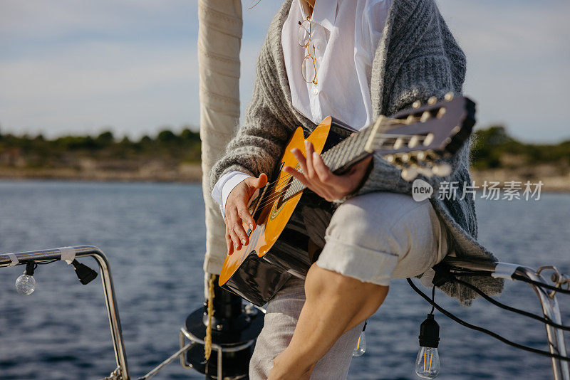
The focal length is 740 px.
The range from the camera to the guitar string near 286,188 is 166 cm.
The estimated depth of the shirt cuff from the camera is 180 cm.
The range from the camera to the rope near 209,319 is 210 cm.
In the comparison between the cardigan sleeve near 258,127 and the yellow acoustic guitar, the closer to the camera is the yellow acoustic guitar.
